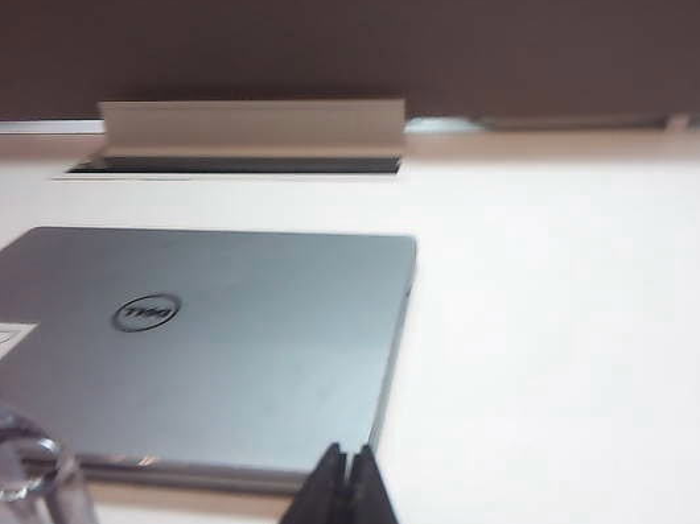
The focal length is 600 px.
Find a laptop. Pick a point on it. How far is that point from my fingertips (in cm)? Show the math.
Where the fingertips would meet: pixel (351, 469), depth ≈ 9.6 cm
Laptop: pixel (230, 343), depth ≈ 35.3 cm
Forward = object depth - fingertip depth = 35.3 - 9.6 = 25.7 cm
Right of the fingertips ≈ -9.5 cm
Down from the fingertips ≈ 2.6 cm
Distance = √(forward² + right² + down²) = √(25.7² + (-9.5)² + 2.6²) = 27.5 cm
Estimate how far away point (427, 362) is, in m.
0.36
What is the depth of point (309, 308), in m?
0.38
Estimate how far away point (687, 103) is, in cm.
68.3
